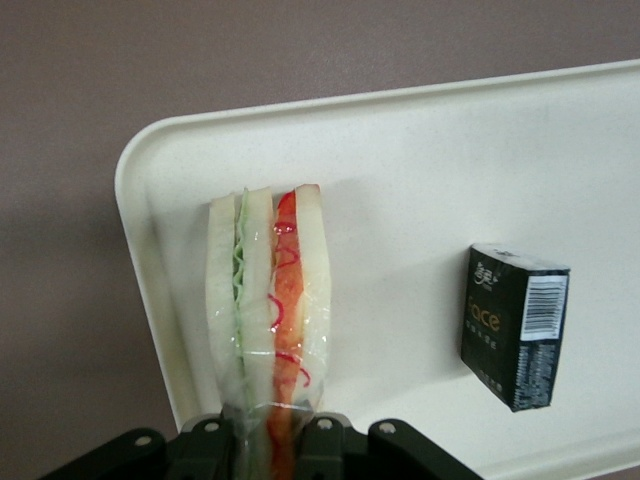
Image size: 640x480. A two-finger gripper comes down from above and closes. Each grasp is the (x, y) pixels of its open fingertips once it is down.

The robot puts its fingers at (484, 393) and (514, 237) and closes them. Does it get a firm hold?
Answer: Yes

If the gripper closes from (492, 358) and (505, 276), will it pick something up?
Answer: No

